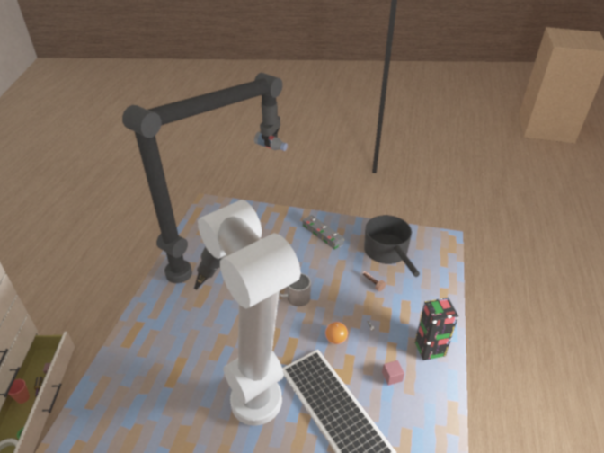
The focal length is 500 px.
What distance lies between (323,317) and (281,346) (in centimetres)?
17.2

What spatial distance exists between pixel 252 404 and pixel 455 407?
0.567 meters

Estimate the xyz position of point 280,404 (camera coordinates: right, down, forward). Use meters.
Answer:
(-0.058, 0.494, 1.400)

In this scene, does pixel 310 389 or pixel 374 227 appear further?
pixel 374 227

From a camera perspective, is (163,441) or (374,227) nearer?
(163,441)

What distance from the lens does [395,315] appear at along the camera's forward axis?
5.412 feet

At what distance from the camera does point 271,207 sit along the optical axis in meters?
2.078

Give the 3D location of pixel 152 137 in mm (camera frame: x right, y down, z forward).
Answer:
(-412, -244, 1405)

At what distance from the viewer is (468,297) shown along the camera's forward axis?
2551 millimetres

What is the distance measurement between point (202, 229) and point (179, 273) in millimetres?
563

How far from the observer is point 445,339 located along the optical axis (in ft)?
4.812

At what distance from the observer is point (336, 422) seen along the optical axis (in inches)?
53.30

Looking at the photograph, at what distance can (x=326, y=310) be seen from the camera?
166.7cm

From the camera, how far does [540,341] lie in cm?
234.0

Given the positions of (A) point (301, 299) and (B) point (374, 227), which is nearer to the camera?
(A) point (301, 299)

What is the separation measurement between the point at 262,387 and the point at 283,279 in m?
0.453

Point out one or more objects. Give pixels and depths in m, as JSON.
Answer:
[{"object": "pot", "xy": [390, 235], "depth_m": 1.940}, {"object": "bottle", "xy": [273, 142], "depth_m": 1.911}, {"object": "cube", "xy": [393, 372], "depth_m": 1.436}, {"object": "mug", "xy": [298, 296], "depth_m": 1.645}]

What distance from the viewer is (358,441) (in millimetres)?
1314
